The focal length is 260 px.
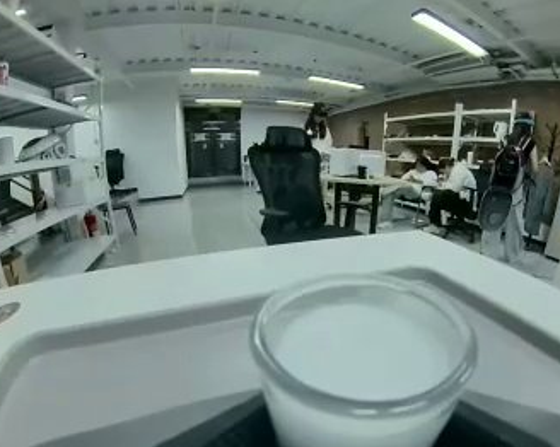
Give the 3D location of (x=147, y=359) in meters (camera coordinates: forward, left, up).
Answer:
(0.140, 0.083, -0.076)

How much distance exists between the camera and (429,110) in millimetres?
4109

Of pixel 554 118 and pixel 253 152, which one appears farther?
pixel 554 118

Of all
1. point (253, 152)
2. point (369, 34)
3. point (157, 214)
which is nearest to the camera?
point (253, 152)

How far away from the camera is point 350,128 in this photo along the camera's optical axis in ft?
18.491

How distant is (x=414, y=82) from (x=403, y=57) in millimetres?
998

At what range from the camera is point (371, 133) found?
204.73 inches

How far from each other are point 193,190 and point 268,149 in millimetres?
5511

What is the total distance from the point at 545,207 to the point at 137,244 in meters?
4.654

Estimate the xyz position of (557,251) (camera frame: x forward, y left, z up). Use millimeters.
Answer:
(1778, -2998, -185)

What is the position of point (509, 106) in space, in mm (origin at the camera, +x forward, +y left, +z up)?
(2643, -3074, 1863)

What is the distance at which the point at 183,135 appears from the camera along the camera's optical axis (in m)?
6.014

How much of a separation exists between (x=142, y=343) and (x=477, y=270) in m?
0.364

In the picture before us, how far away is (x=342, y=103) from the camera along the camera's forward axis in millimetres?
5423

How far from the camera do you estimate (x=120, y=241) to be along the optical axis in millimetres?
3064

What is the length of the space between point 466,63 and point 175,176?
5.741 metres

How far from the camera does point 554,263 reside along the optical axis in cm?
175.3

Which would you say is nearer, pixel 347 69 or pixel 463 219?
pixel 463 219

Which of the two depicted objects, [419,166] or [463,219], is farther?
[419,166]

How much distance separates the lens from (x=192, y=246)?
9.022 feet

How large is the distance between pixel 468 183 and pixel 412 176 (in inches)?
36.58

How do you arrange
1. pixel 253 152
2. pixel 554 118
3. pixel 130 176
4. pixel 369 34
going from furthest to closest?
pixel 130 176, pixel 369 34, pixel 554 118, pixel 253 152

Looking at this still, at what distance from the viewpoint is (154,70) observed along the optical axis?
445.0cm
